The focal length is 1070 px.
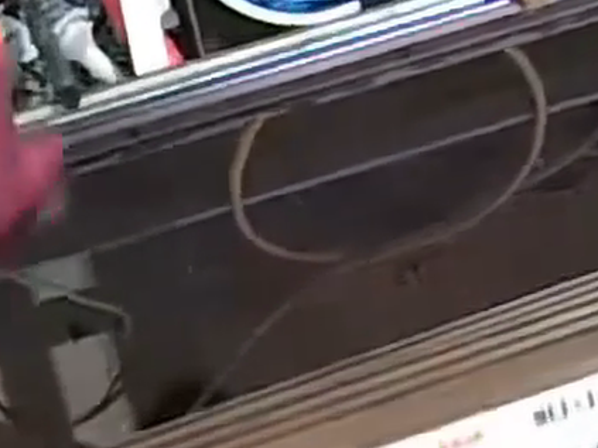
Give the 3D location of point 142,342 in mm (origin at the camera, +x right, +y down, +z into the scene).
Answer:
(-216, 164, 1464)

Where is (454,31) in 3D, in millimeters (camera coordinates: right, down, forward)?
(107, -132, 752)

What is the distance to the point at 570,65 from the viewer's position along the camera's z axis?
4.815 ft

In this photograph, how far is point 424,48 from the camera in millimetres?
761

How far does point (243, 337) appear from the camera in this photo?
1.446 m

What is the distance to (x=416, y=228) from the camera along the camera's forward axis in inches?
54.41

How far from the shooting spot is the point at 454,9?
74.7cm

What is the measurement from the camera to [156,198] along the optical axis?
4.478ft

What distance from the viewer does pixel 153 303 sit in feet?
4.775

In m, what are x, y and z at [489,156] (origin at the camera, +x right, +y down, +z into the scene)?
(0.234, -0.082, 1.332)

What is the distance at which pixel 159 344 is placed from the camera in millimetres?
1463

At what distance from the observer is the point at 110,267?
1.452 m
